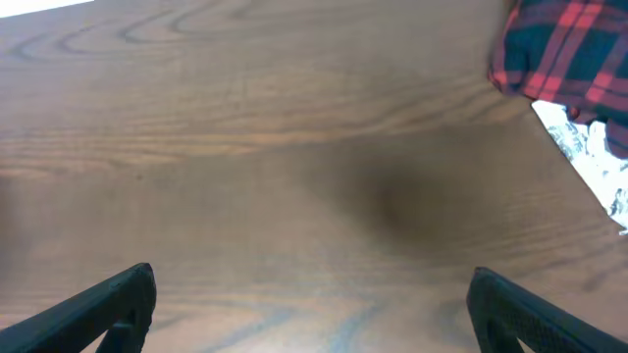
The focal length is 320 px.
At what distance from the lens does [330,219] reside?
335mm

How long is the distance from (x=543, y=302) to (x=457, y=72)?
36.9cm

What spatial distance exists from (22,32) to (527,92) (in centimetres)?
78.2

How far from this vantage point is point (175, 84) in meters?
0.446

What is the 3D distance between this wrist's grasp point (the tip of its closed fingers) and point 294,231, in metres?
0.242

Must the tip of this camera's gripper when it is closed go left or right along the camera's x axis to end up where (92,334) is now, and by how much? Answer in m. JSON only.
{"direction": "left", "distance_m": 0.048}

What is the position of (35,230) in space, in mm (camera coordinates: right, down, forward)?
(-337, 68, 385)

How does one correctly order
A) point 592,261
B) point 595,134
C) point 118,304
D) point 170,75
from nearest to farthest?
1. point 118,304
2. point 592,261
3. point 595,134
4. point 170,75

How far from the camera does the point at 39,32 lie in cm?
54.6

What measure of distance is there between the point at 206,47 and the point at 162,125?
0.448ft

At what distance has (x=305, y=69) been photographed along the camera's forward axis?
42.1cm

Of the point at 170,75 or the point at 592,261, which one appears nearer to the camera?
the point at 592,261

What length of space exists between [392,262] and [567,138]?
217mm

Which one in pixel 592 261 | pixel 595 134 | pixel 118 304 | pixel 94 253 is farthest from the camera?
pixel 94 253

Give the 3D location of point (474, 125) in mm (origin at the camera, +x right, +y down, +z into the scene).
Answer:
(181, -56, 351)

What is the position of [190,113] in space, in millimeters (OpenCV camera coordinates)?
(-159, -82, 421)

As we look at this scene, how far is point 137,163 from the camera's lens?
40.2cm

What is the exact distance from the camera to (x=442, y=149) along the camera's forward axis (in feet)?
1.135

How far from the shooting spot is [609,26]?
0.975 feet

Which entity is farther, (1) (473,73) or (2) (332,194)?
(1) (473,73)

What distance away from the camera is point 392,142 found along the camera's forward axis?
0.359m

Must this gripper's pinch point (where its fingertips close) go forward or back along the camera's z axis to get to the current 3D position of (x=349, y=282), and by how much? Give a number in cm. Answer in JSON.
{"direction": "forward", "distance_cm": 21.1}

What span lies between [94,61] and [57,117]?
0.344 feet

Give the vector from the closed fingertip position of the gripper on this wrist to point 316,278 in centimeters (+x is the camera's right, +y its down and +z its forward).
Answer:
(0.5, 6.7, 21.8)

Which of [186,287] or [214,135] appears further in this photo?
[214,135]

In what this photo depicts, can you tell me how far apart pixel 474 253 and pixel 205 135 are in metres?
0.330

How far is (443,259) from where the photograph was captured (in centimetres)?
30.1
